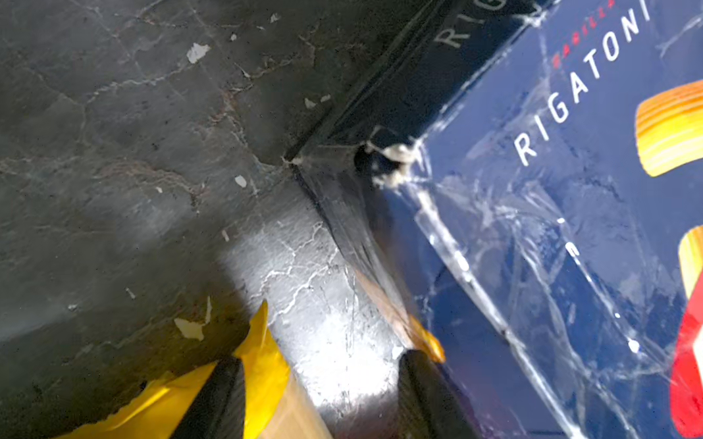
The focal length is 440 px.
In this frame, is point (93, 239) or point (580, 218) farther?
point (93, 239)

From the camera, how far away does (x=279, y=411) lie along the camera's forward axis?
126 millimetres

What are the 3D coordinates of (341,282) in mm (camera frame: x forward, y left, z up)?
(153, 4, -18)

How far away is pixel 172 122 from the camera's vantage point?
124mm

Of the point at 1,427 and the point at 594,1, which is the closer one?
the point at 594,1

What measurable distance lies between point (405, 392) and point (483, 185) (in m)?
0.04

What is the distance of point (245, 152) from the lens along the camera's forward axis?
0.438ft

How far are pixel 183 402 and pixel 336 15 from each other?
112 millimetres

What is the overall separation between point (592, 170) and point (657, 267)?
31 mm

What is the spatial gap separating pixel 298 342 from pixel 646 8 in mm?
128

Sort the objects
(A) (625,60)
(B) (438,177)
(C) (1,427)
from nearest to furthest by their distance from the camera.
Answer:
(B) (438,177) < (A) (625,60) < (C) (1,427)

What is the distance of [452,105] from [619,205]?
0.05 m

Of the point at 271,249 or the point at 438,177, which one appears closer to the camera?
the point at 438,177

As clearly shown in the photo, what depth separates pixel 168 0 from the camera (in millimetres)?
117

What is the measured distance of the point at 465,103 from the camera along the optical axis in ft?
0.26

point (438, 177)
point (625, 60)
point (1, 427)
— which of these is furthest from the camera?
point (1, 427)

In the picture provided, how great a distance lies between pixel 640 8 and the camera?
99 mm

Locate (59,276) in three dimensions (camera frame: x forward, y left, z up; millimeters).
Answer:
(120, 79, -14)

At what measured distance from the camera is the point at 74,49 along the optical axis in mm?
111

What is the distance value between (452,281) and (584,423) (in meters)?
0.04

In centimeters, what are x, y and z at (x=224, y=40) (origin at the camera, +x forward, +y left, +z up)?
(12.5, 3.9, 5.1)

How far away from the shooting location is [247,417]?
4.65 inches

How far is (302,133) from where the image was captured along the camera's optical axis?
0.457ft
